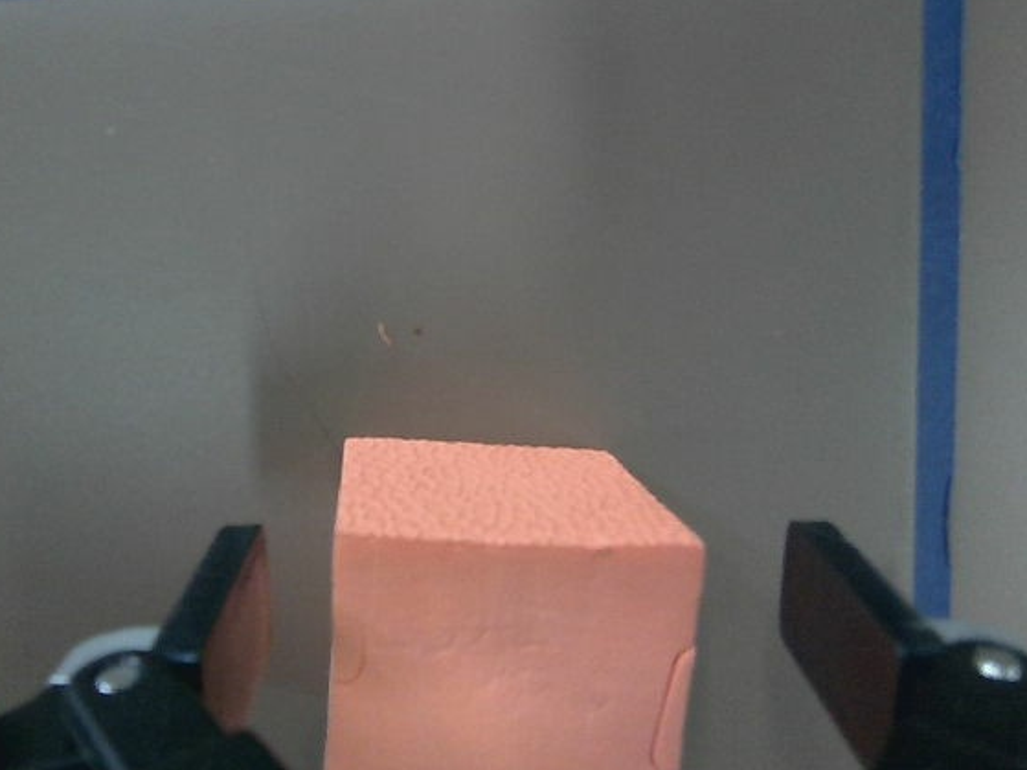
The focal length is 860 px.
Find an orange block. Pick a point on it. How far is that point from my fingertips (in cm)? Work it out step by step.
Where the fingertips would meet: at (523, 549), depth ≈ 15.9 cm
Orange block: at (517, 587), depth ≈ 13.4 cm
Forward = object depth − fingertip depth = 13.4 − 15.9 = -2.5 cm
Right of the fingertips ≈ -0.3 cm
Down from the fingertips ≈ 0.0 cm
Straight-line distance = √(forward² + right² + down²) = √((-2.5)² + (-0.3)² + 0.0²) = 2.5 cm
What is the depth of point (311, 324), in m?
0.189
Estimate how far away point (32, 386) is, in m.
0.184
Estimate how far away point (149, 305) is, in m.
0.185
